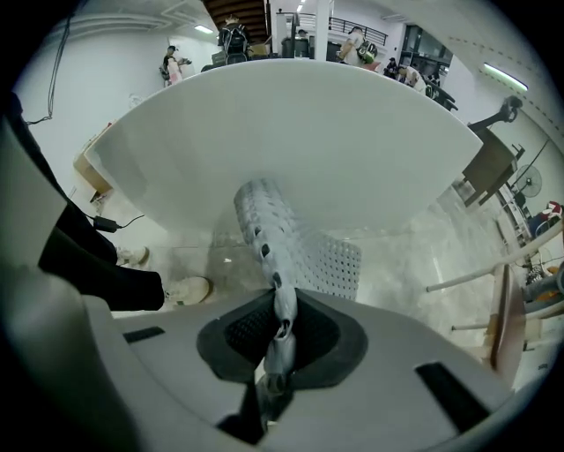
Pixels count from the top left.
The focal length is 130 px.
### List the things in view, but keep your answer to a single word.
Shoes

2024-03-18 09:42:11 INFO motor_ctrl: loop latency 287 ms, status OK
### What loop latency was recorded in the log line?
287 ms

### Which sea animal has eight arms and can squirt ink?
An octopus

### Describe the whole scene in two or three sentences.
A wide fisheye view shows an indoor room with white walls and a shiny pale floor, with a large white surface in front of the camera. A gripper reaches in from the bottom, with a grey-white perforated piece near its middle. Someone's legs are at the left, and people and various equipment can be seen in the background.

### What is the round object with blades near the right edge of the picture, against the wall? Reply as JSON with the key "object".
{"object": "fan"}

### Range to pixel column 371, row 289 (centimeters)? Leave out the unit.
47

